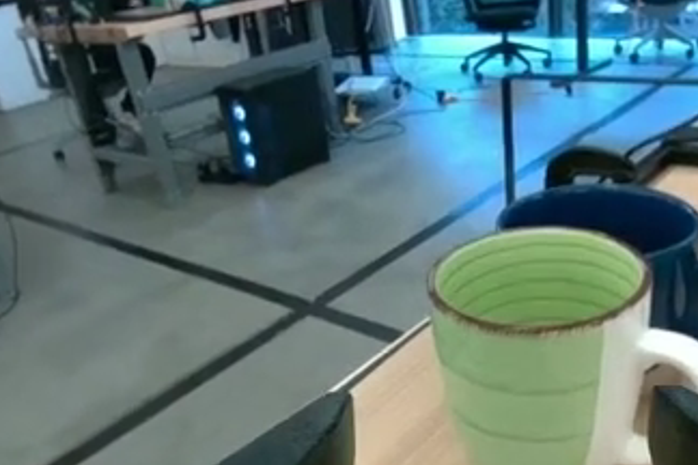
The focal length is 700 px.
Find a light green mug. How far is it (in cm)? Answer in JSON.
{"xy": [548, 345], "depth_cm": 24.8}
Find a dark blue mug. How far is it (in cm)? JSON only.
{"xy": [649, 218], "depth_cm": 38.9}
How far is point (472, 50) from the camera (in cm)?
557.7
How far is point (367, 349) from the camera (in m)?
2.178
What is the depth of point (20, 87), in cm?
514.3
